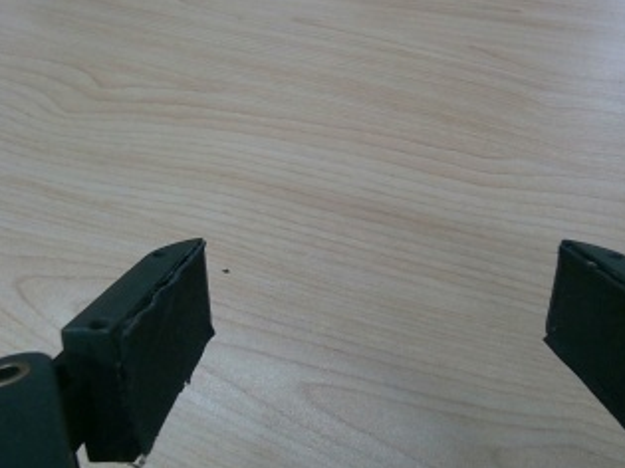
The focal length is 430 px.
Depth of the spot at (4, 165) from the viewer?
20.9 centimetres.
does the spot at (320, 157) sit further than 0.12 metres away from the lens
Yes.
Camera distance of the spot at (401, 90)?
22.9 centimetres.
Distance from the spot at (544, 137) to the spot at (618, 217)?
5.2 centimetres.
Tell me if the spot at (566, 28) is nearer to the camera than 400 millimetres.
Yes.
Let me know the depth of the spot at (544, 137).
19.9 centimetres.
